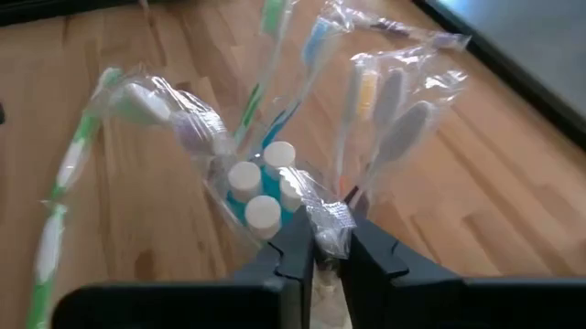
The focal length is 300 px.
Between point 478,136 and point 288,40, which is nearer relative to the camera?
point 478,136

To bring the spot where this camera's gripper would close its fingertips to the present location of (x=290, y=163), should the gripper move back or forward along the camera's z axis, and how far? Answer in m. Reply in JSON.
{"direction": "forward", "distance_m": 0.090}

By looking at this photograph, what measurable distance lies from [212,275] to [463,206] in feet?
0.811

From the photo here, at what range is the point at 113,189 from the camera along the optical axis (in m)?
0.293

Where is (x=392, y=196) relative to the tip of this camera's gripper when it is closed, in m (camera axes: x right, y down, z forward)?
(0.084, 0.015, 0.188)

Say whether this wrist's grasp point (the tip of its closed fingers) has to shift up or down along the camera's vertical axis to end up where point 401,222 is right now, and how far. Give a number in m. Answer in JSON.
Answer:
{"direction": "down", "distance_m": 0.038}

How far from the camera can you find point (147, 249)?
0.262m

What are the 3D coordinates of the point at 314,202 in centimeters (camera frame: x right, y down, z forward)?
(0.6, 1.3, 10.3)

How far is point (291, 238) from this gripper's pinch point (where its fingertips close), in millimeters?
35

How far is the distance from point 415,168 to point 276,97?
18.1cm

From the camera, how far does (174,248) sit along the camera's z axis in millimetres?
264

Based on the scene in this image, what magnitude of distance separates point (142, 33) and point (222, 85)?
16.8 cm

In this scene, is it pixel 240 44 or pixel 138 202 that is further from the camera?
pixel 240 44

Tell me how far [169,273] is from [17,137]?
0.807ft

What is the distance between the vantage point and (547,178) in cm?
31.0

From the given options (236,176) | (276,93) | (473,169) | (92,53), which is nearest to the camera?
(236,176)

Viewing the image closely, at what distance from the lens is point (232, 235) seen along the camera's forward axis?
0.272m

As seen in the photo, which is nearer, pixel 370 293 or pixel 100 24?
pixel 370 293

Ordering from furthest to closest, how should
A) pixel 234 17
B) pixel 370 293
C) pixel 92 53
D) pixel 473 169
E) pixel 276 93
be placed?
pixel 234 17 > pixel 92 53 > pixel 276 93 > pixel 473 169 > pixel 370 293

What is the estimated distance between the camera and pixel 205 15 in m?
0.456

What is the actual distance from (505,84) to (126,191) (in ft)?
1.552

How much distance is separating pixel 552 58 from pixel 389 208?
33.8 cm

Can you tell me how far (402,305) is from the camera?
0.052 meters

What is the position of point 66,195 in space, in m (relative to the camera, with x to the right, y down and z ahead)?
(-0.229, 0.031, 0.288)

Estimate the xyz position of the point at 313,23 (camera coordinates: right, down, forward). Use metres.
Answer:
(0.023, -0.215, 0.451)

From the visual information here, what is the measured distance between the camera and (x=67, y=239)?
0.265m

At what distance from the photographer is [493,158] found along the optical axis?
0.324 metres
